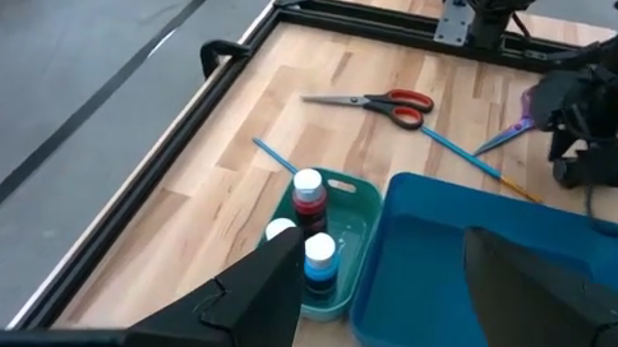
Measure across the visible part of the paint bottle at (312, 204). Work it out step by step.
True size ≈ 3.2 cm
Edges: (294, 204), (326, 204)
Size in pixels = 326 - 294 = 32 px
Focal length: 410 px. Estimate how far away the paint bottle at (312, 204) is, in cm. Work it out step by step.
Depth = focal length · true size / size in pixels = 410 · 3.2 / 32 = 41.0 cm
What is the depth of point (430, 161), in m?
0.557
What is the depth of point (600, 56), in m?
0.635
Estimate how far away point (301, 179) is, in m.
0.404
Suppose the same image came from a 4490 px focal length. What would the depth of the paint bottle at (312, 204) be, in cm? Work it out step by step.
Depth = focal length · true size / size in pixels = 4490 · 3.2 / 32 = 449.0 cm
